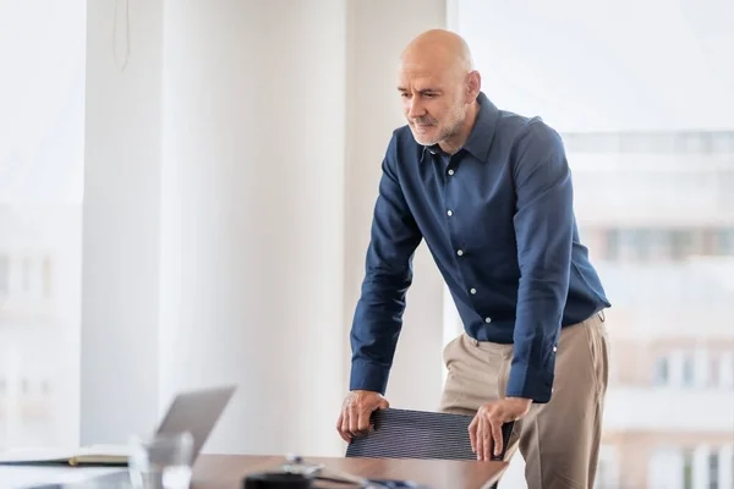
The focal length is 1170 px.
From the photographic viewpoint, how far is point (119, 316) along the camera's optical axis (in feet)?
12.0

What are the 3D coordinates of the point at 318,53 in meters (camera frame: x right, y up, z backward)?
(-0.15, 0.61, -3.73)

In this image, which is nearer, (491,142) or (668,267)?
(491,142)

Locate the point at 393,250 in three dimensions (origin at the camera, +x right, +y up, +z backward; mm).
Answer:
(66, -14, -2955)

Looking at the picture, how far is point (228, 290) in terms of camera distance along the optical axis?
12.2 ft

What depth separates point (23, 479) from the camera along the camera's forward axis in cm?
199

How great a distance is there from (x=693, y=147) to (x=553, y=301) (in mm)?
1379

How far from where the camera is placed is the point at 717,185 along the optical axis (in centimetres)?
375

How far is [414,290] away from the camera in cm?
388

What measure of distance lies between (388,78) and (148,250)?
3.19 ft

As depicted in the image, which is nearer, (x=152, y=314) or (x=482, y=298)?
(x=482, y=298)

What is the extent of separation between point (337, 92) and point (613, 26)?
0.92 metres

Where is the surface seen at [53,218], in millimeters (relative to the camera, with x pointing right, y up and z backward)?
(-956, 80, -3564)

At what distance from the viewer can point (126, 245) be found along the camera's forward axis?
3.70 meters

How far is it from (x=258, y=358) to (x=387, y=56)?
3.56 feet

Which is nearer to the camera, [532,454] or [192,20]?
[532,454]

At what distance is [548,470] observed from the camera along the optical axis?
9.33ft

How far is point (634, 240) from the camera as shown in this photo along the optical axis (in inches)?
150

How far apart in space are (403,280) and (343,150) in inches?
36.1

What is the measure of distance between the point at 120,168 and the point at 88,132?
0.17 metres

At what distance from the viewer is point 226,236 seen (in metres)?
3.71
